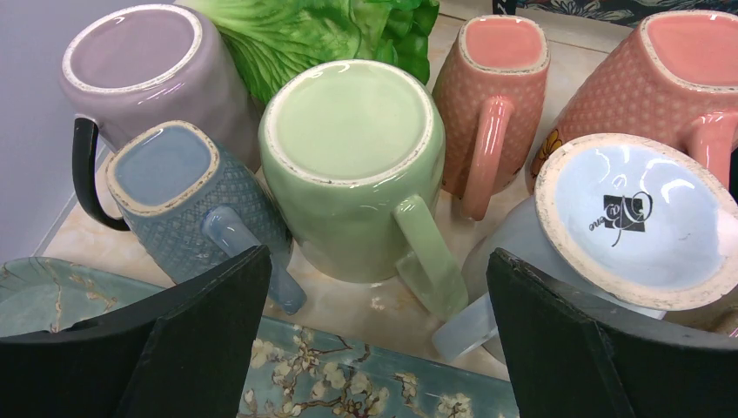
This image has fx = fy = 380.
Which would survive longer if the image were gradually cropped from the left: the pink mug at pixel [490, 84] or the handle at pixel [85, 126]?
the pink mug

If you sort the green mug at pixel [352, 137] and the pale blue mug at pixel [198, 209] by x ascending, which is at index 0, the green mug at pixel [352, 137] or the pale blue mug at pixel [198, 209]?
the pale blue mug

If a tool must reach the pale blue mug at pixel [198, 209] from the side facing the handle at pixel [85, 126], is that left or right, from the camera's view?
left

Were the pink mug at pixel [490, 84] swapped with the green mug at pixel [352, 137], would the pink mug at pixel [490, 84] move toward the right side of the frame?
no

